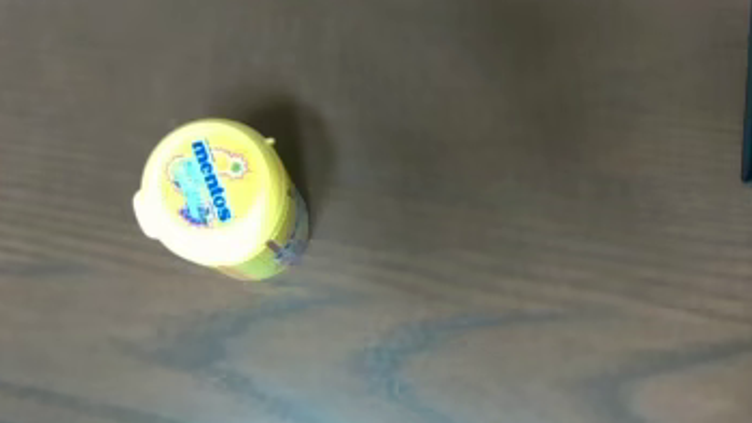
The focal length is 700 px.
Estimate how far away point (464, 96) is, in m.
0.357
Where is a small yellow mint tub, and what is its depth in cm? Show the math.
Position in the image: (218, 199)
Edge pixels: (203, 263), (254, 130)
Size in the image = sqrt((254 - 203)^2 + (263 - 130)^2) = 142 px
True size ≈ 5.4 cm
Depth = focal length * true size / size in the image = 700 * 5.4 / 142 = 26.6 cm
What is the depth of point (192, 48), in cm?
36.5
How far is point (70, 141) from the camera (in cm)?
36.3
